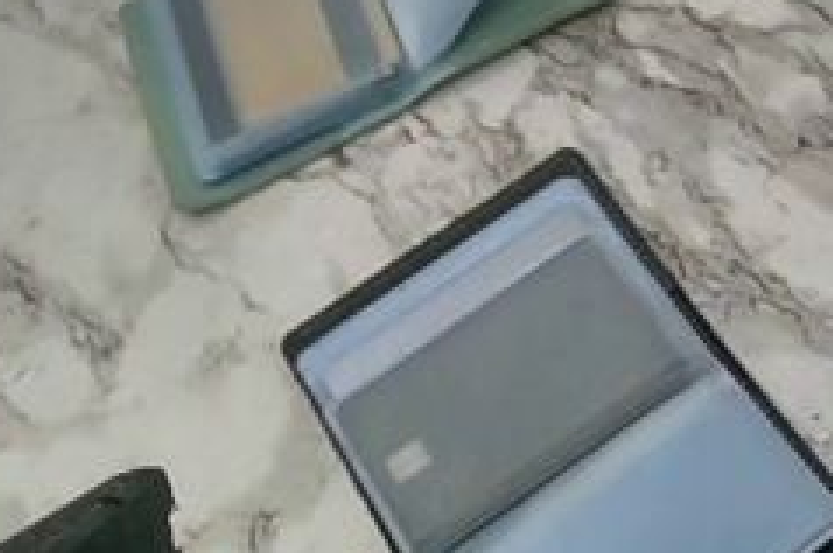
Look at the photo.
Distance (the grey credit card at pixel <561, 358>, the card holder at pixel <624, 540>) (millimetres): 56
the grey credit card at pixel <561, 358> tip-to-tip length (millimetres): 87
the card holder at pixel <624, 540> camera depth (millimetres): 337
